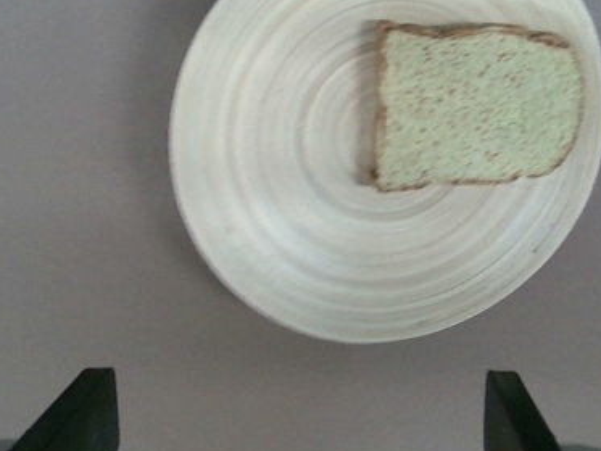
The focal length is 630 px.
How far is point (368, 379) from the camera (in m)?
0.53
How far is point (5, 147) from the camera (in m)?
0.40
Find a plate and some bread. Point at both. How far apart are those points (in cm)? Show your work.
Plate: pixel (344, 261), depth ≈ 46.4 cm
Bread: pixel (480, 100), depth ≈ 42.7 cm
Gap in the image plane ≈ 14.8 cm
Depth gap = 46.4 − 42.7 = 3.7 cm
Total distance = √(gap in the image plane² + depth gap²) = √(14.8² + 3.7²) = 15.3 cm
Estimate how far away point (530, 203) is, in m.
0.47
